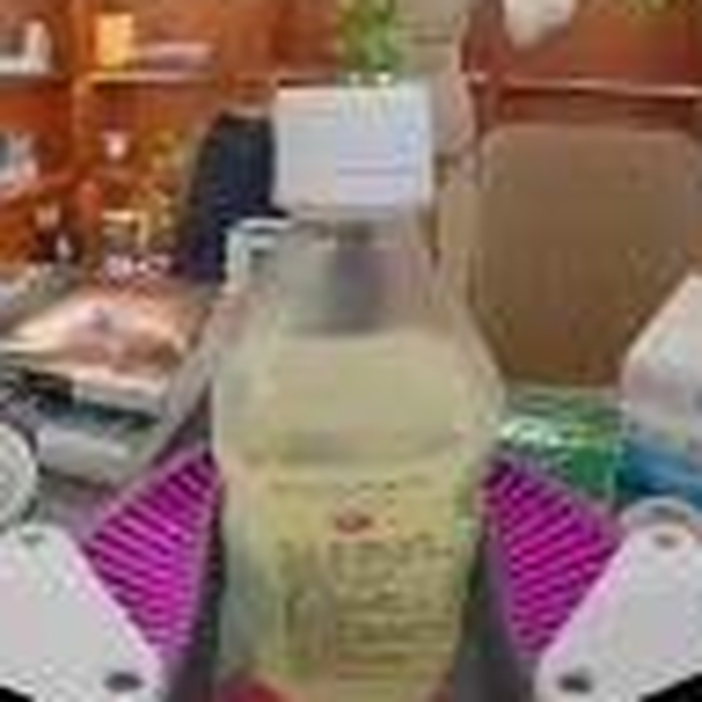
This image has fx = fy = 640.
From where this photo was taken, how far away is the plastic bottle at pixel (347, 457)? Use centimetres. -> 11.4 cm
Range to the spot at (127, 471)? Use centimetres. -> 32.6 cm
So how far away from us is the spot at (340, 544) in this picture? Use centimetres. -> 12.2 cm
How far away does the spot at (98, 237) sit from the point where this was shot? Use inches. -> 100.1 in
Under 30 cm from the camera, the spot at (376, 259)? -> Yes
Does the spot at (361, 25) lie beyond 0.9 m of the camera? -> Yes
